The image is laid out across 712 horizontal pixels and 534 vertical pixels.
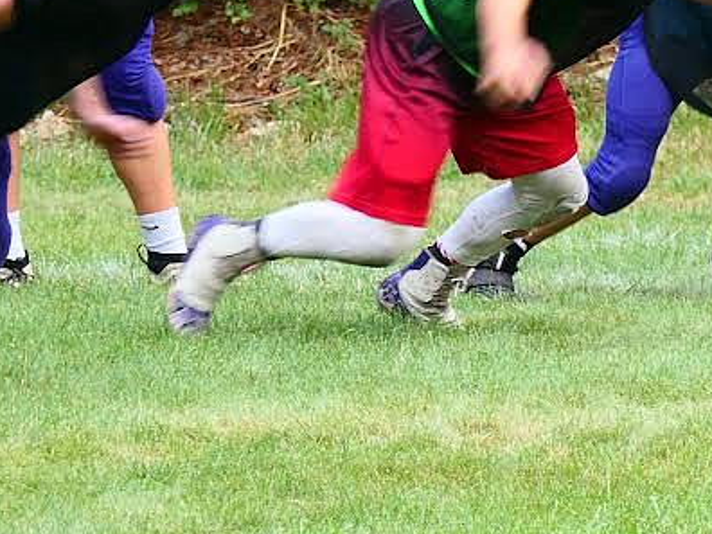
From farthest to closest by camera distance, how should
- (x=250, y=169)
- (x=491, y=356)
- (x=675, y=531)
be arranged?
(x=250, y=169)
(x=491, y=356)
(x=675, y=531)

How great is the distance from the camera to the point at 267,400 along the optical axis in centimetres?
1217

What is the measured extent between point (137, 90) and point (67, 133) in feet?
31.6

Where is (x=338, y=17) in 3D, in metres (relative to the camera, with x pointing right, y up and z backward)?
(-0.10, 1.40, -29.59)

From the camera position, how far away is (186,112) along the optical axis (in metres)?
27.0

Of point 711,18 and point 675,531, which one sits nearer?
point 675,531

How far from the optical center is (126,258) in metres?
17.7

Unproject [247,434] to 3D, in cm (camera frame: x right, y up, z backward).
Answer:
(-24, -36, -1145)

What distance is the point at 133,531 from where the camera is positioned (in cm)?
986

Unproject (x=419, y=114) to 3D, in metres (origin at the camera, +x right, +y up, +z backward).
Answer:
(0.16, 0.39, -13.61)

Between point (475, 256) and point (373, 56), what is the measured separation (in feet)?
2.19

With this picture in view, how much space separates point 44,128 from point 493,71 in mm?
14187

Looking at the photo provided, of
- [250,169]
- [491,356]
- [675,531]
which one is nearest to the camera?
[675,531]

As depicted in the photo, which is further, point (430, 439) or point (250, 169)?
point (250, 169)

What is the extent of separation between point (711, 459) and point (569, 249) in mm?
7248

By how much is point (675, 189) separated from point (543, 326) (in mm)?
7277

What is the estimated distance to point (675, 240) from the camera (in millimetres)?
18471

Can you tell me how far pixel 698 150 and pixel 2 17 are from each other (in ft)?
42.9

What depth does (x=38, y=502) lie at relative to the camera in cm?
1026

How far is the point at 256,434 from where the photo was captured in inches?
450

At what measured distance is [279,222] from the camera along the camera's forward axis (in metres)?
13.7

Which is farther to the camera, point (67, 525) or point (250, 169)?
point (250, 169)

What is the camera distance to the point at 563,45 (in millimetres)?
13529
